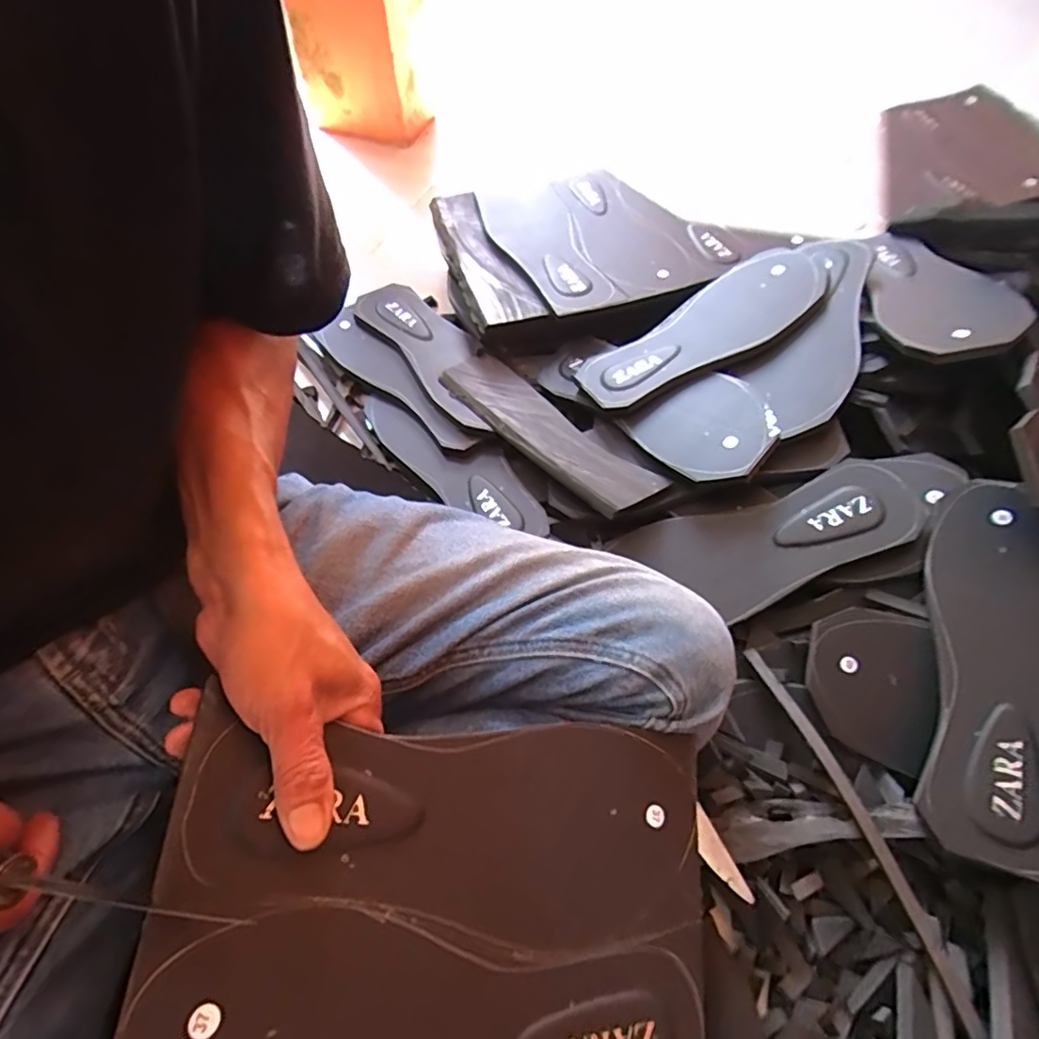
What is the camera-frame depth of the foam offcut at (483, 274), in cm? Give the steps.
Opposite edges: (435, 198), (522, 331)
Real size across the line of sight ≈ 18.2 cm
Size in pixels = √((522 − 435)² + (331 − 198)²) = 159 px
Focal length ≈ 570 px
Distance from the camera = focal length × real size ÷ size in pixels = 570 × 18.2 ÷ 159 = 65.2 cm
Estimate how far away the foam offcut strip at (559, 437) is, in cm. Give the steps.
Opposite edges: (447, 368), (640, 504)
Real size across the line of sight ≈ 22.4 cm
Size in pixels = √((640 − 447)² + (504 − 368)²) = 236 px
Distance from the camera = focal length × real size ÷ size in pixels = 570 × 22.4 ÷ 236 = 54.1 cm
